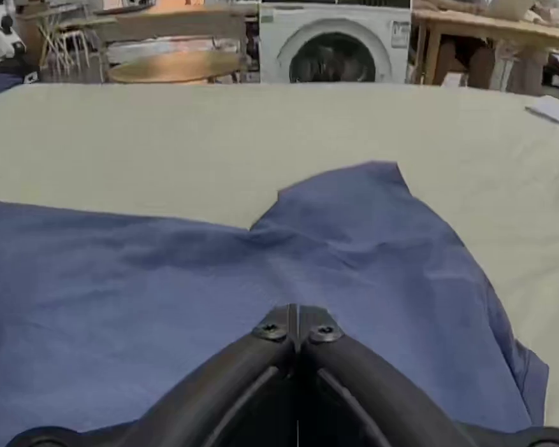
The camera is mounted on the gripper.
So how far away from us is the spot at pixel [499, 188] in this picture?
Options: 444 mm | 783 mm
444 mm
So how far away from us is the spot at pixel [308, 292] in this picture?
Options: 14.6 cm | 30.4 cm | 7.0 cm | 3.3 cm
30.4 cm
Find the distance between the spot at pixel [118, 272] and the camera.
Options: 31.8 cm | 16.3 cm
31.8 cm
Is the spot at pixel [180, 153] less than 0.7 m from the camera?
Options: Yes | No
Yes
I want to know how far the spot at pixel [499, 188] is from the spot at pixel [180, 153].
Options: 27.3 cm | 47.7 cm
47.7 cm
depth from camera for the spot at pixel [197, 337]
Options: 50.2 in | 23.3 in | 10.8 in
10.8 in
